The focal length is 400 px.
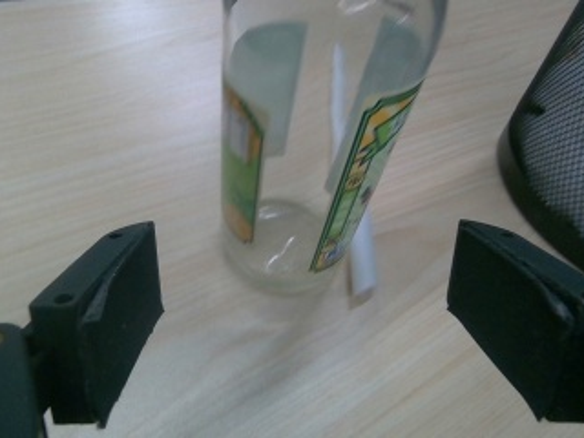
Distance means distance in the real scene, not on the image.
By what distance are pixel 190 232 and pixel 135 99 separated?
4.76 inches

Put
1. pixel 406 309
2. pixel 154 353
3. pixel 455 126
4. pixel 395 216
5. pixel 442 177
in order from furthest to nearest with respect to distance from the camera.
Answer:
1. pixel 455 126
2. pixel 442 177
3. pixel 395 216
4. pixel 406 309
5. pixel 154 353

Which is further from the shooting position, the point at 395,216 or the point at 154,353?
the point at 395,216

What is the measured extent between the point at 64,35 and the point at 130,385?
286 millimetres

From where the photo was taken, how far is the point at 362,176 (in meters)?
0.136

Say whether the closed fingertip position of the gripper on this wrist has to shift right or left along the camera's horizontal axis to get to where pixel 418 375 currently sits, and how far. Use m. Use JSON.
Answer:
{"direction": "right", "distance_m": 0.052}

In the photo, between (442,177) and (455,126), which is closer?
(442,177)

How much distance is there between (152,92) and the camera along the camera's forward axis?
0.890 feet

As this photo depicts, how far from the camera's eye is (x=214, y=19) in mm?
350

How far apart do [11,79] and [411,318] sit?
297 mm

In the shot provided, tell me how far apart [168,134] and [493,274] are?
8.33 inches

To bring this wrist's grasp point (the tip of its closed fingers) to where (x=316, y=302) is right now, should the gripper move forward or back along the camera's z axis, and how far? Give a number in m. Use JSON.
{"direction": "forward", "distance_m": 0.075}

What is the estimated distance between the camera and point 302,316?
7.18 inches

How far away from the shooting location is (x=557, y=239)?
23.3 cm

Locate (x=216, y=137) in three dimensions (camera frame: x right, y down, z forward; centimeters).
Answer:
(-4.8, -5.2, 25.0)

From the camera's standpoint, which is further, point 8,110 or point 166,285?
point 8,110

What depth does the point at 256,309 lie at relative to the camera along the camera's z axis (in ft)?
0.596

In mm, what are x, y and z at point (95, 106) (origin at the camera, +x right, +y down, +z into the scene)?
(-130, -75, 254)

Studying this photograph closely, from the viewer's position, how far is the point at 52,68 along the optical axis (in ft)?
0.900

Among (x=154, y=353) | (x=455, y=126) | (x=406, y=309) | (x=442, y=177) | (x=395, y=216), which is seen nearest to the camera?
(x=154, y=353)

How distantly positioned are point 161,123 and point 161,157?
33 mm

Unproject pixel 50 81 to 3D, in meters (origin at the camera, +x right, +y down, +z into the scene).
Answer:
(-0.169, -0.096, 0.265)

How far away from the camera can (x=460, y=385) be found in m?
0.174

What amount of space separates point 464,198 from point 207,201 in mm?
155

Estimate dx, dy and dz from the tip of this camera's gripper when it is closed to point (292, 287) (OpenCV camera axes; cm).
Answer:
(-0.2, 2.5, 7.6)

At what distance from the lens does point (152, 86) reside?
27.5 centimetres

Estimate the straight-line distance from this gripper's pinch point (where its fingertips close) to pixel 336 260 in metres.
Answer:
0.068
